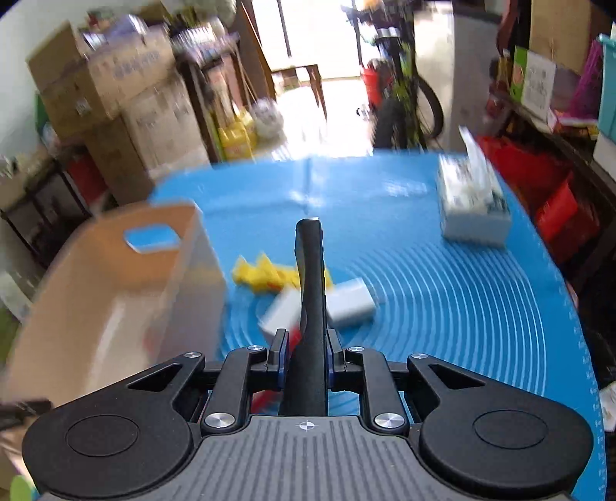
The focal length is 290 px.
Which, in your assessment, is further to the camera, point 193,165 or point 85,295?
point 193,165

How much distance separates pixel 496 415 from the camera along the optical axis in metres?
0.05

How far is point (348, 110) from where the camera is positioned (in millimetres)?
1881

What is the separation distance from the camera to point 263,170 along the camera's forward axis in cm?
50.2

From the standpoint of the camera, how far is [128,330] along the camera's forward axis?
12.16 inches

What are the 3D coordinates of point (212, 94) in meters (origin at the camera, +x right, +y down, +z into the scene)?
(-0.473, -0.888, 1.195)

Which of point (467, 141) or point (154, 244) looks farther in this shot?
point (154, 244)

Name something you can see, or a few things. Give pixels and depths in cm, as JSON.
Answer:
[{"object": "yellow toy", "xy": [266, 276], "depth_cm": 31.4}, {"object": "bicycle", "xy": [404, 89], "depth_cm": 76.3}, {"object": "tissue pack", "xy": [472, 204], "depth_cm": 29.4}, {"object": "bin", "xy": [112, 285], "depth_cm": 33.0}, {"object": "blue mat", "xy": [443, 293], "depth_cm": 28.5}]

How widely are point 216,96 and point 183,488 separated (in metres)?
1.59

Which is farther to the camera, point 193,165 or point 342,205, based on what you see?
point 193,165

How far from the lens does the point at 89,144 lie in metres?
0.72

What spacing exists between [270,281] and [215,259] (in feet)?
0.21

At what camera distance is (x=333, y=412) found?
0.743 ft

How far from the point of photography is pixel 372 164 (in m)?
0.47

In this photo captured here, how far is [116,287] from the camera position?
1.099 feet

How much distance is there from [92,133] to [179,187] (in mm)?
573

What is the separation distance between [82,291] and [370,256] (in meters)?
0.36

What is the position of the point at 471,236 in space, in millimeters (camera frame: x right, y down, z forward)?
(205, -44, 315)
